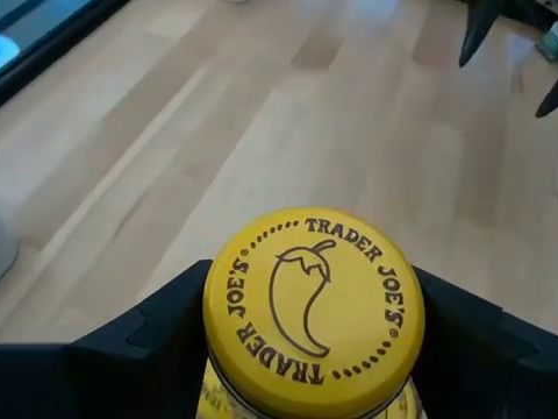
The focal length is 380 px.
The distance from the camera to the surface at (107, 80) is 42.4 cm.
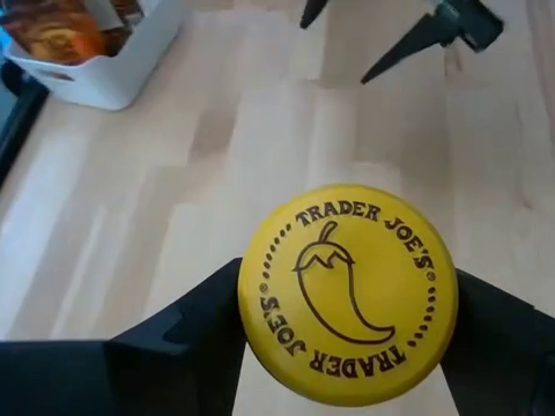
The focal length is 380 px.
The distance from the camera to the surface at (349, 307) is 7.5 cm.
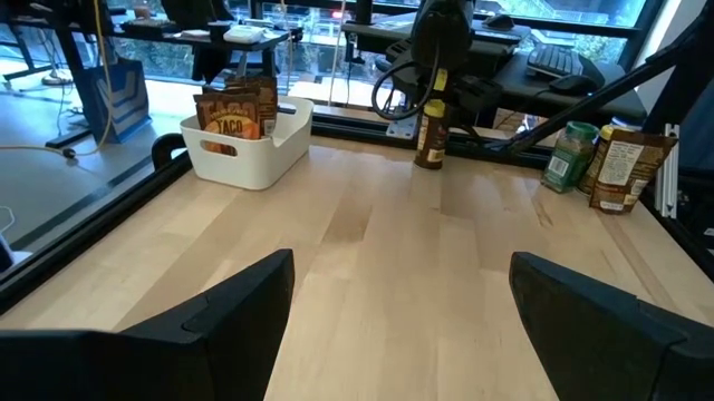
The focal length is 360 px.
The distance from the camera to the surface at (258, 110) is 50.2 cm.
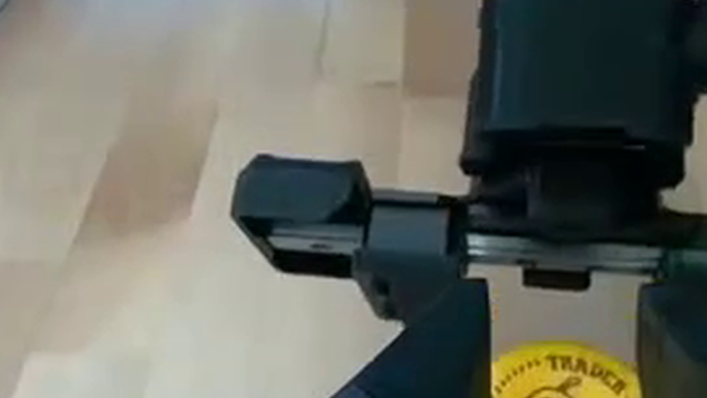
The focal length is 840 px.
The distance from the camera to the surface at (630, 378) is 19.2 cm.
